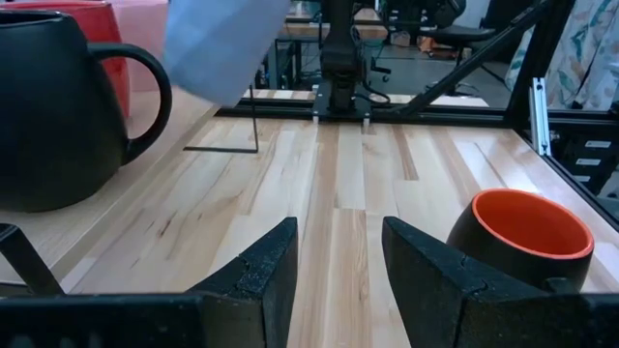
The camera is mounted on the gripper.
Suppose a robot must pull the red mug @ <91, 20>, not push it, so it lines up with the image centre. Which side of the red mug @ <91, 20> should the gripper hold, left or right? right
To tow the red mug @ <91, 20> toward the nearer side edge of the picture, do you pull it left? yes
